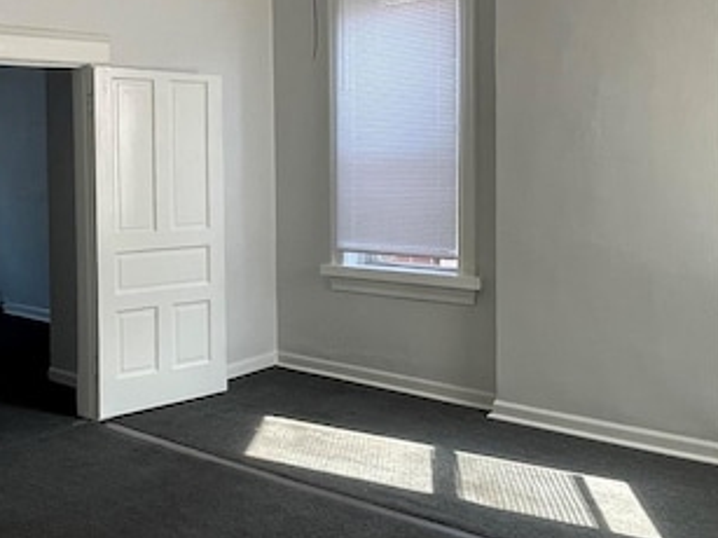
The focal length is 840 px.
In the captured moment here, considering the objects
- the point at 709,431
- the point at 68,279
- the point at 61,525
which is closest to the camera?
the point at 61,525

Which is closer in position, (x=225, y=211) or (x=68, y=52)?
(x=68, y=52)

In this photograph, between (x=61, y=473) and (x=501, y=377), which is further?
(x=501, y=377)

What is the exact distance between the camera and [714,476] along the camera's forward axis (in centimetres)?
416

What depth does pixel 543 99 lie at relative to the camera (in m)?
4.58

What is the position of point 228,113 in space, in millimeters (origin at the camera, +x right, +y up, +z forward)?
(-893, 1059, 5563)

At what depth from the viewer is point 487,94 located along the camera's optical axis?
16.2ft

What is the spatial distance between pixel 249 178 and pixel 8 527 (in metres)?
2.92

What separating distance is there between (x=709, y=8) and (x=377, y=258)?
2.47 meters

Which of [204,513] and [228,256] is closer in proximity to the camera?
[204,513]

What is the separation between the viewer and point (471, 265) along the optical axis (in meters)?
5.12

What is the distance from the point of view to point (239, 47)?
18.3ft

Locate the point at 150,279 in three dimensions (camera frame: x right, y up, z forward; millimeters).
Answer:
(-1264, -58, 5005)

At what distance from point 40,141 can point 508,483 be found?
5.85 m

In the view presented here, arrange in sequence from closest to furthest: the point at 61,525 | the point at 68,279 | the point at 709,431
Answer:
1. the point at 61,525
2. the point at 709,431
3. the point at 68,279

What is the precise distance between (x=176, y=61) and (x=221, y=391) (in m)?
2.13

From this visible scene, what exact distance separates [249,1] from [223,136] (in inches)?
38.5

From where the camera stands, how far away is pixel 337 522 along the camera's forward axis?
3603 millimetres

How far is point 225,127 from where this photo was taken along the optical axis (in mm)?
5552

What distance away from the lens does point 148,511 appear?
3.66 m

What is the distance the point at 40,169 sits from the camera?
7.90m

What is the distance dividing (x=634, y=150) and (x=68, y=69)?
10.4 feet

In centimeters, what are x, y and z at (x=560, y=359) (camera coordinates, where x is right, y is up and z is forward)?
(106, -46, 471)
